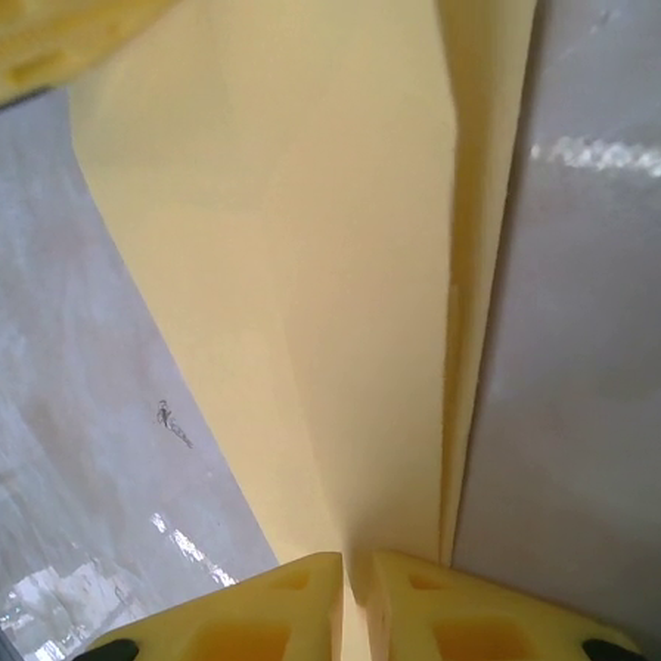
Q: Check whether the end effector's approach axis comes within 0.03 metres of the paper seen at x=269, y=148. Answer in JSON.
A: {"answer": false}
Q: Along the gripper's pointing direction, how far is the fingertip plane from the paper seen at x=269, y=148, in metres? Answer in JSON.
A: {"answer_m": 0.015}
